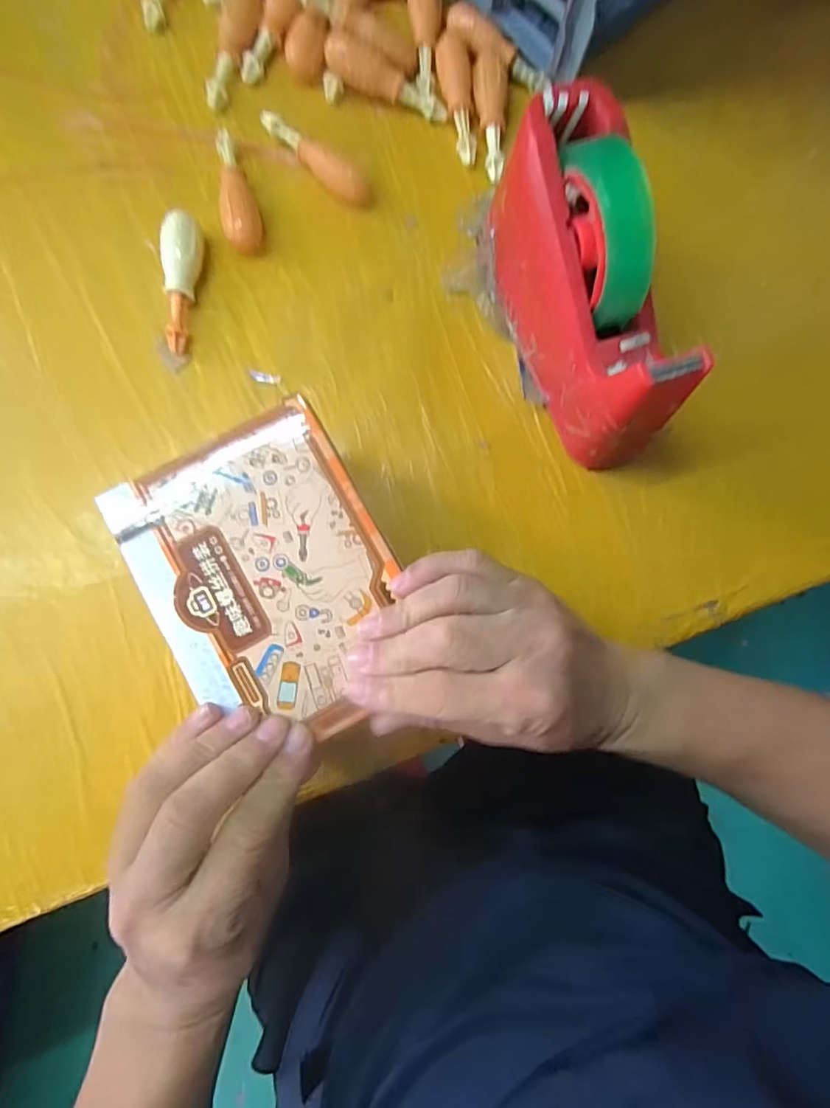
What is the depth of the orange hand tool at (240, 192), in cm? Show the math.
Opposite edges: (219, 129), (251, 255)
Physical size across the view ≈ 9.3 cm
Apparent size = √((251 - 219)² + (255 - 129)²) = 130 px
Focal length ≈ 530 px
Depth = focal length × physical size / apparent size = 530 × 9.3 / 130 = 37.9 cm
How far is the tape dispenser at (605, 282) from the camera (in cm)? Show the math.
Opposite edges: (527, 107), (646, 447)
Physical size across the view ≈ 22.6 cm
Apparent size = √((646 - 527)² + (447 - 107)²) = 360 px
Depth = focal length × physical size / apparent size = 530 × 22.6 / 360 = 33.3 cm
